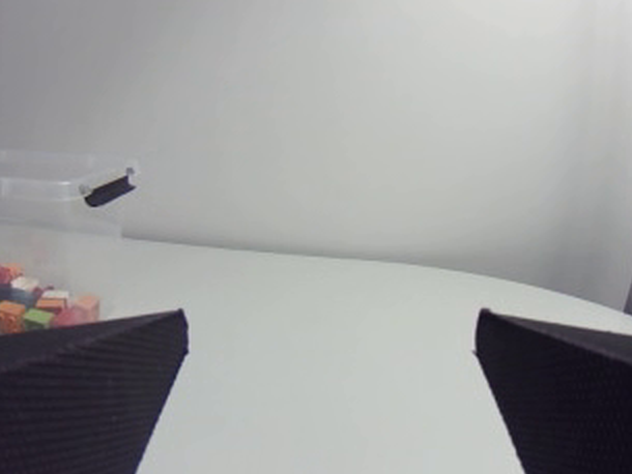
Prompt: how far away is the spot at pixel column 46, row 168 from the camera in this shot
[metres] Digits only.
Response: 0.518

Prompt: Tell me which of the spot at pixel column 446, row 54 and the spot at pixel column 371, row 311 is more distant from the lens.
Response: spot at pixel column 446, row 54

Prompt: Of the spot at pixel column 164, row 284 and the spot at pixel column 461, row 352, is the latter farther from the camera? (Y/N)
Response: N.

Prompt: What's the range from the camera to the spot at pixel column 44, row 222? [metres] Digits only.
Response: 0.367

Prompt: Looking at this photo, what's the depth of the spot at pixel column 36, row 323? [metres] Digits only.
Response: 0.405

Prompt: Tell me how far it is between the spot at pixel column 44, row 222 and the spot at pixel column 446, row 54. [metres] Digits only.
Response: 0.656

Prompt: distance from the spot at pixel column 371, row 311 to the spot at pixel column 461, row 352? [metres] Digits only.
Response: 0.140

